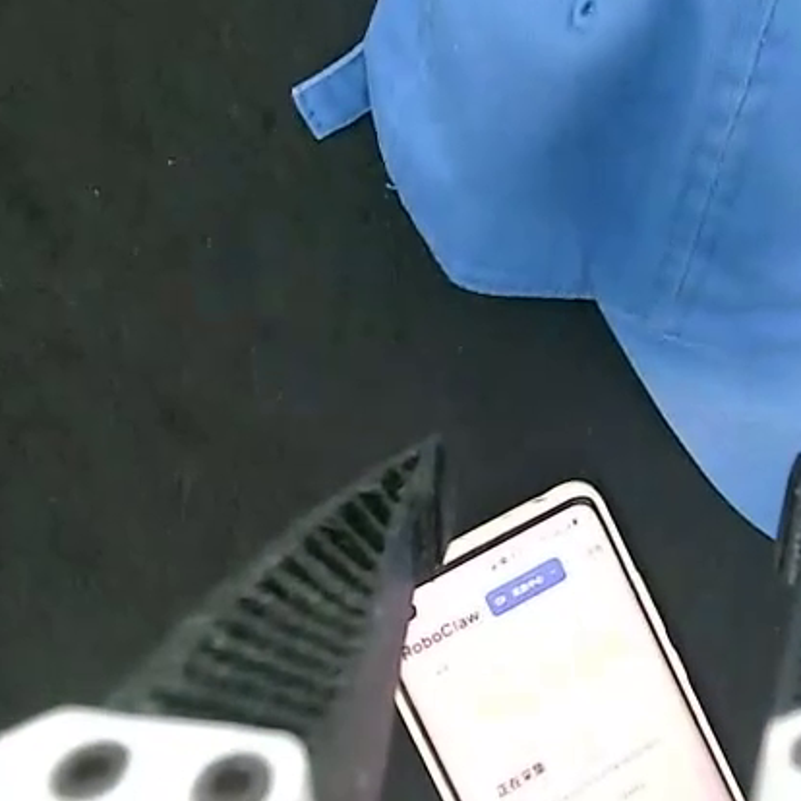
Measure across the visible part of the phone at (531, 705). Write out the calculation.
Physical span: about 7.3 cm
Endpoints: (423, 757), (671, 639)
Span in pixels = sqrt((671 - 423)^2 + (757 - 639)^2) = 275 px
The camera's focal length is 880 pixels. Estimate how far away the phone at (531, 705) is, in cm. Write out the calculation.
Distance from the camera = focal length * physical span / span in pixels = 880 * 7.3 / 275 = 23.4 cm
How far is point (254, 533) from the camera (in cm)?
23.3
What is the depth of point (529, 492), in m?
0.24
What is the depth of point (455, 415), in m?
0.24
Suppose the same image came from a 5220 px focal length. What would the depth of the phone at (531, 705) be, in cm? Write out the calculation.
Distance from the camera = focal length * physical span / span in pixels = 5220 * 7.3 / 275 = 138.6 cm
